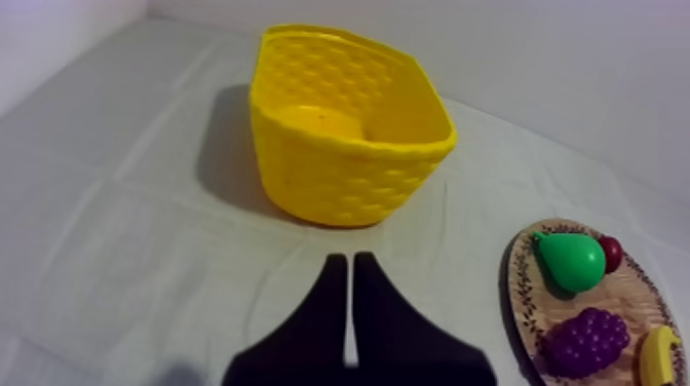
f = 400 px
Width-wise, the basket comes in at 177 mm.
The distance from the camera to the board is 443 mm.
The basket appears at a camera distance of 323 mm.
